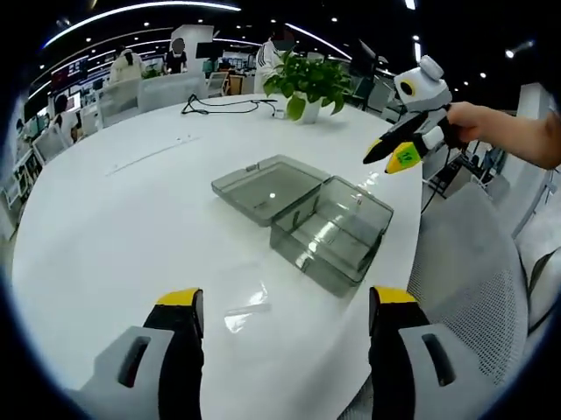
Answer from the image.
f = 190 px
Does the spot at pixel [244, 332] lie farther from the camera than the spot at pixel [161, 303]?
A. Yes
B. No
A
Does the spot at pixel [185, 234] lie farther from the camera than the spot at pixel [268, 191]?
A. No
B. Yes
A
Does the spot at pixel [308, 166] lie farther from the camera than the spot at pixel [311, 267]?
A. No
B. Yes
B
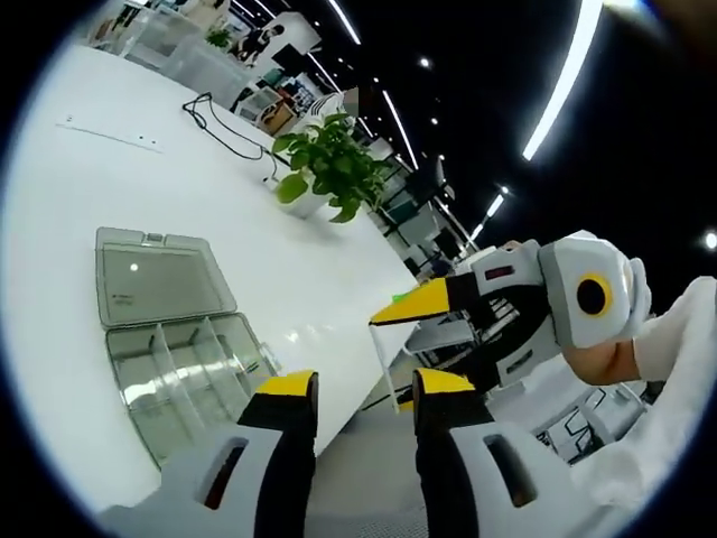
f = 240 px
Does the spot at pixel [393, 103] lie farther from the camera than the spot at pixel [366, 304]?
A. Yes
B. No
A
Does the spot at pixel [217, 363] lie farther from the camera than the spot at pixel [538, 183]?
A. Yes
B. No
B
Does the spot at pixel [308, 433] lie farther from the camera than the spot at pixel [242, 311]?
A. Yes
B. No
B
